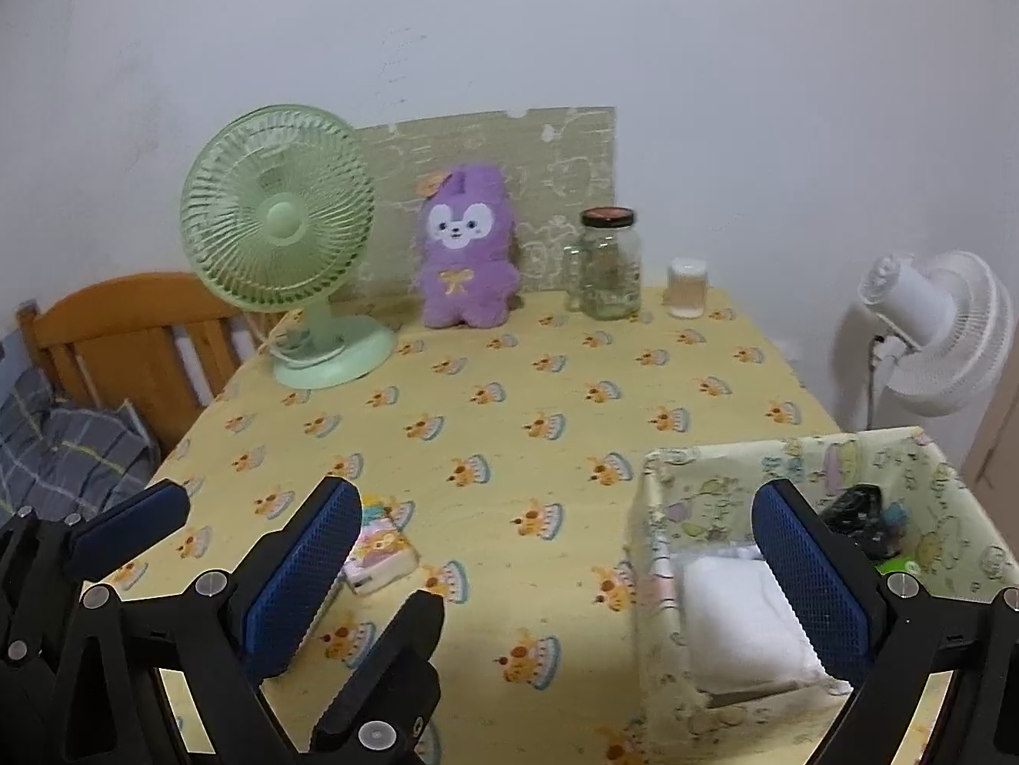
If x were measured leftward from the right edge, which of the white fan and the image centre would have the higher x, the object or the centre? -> The centre
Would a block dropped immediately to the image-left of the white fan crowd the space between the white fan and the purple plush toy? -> Yes
